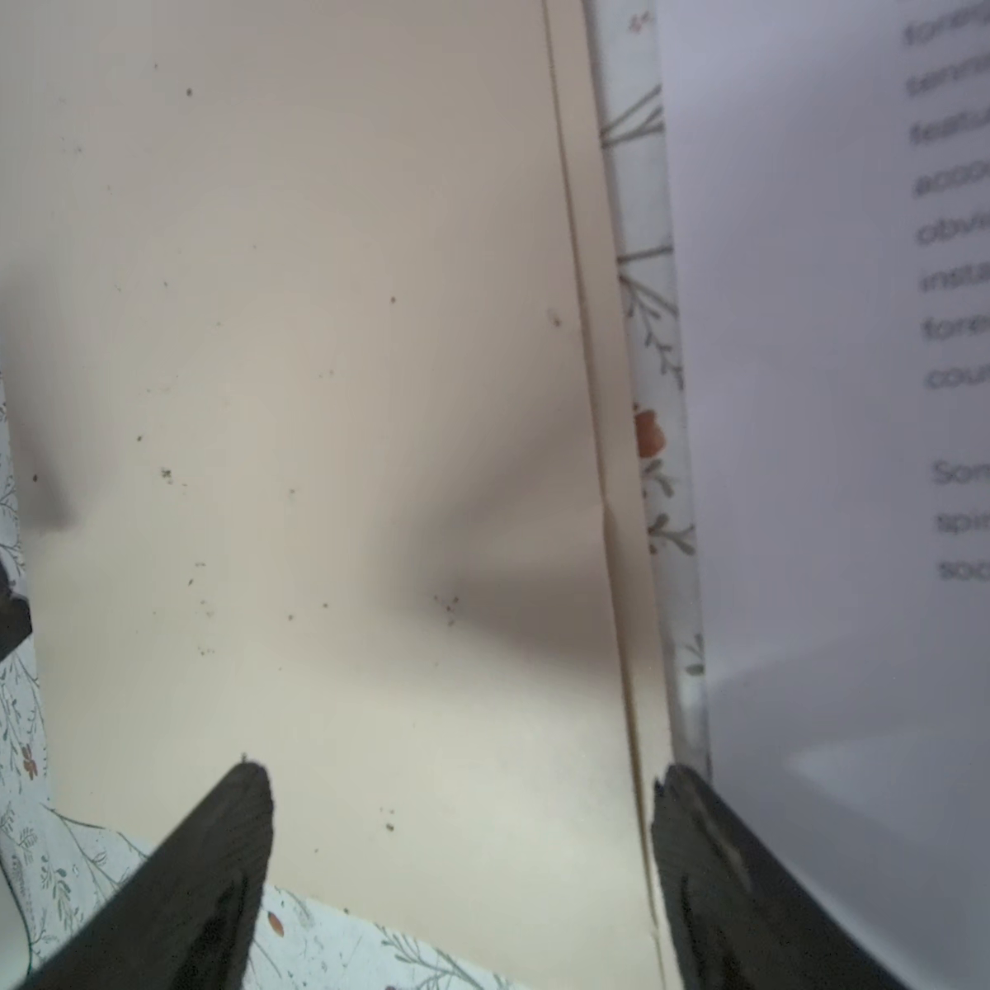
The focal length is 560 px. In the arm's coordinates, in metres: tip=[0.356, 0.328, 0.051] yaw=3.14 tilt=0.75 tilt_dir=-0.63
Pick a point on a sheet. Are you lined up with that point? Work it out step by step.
Sheet: pixel (966, 200)
Going straight down, the gripper lands at: (524, 739)
Gap right in the image ≈ 0.065 m
Gap up in the image ≈ 0.087 m
Image right, in the arm's axes = (cos(yaw), sin(yaw)) = (cos(3.14), sin(3.14)) = (-1.000, 0.002)
Image up, in the arm's axes = (-sin(yaw), cos(yaw)) = (-0.002, -1.000)
Move = gap right × image right + gap up × image up = 0.065 × (-1.000, 0.002) + 0.087 × (-0.002, -1.000) = (-0.065, -0.087) m
New position = tip + move = (0.356, 0.328) + (-0.065, -0.087) = (0.291, 0.241) m
Length of the move = √((-0.065)² + (-0.087)²) = 0.109 m
Lined up (within 0.02 m)? 0.109 ≥ 0.02, so no
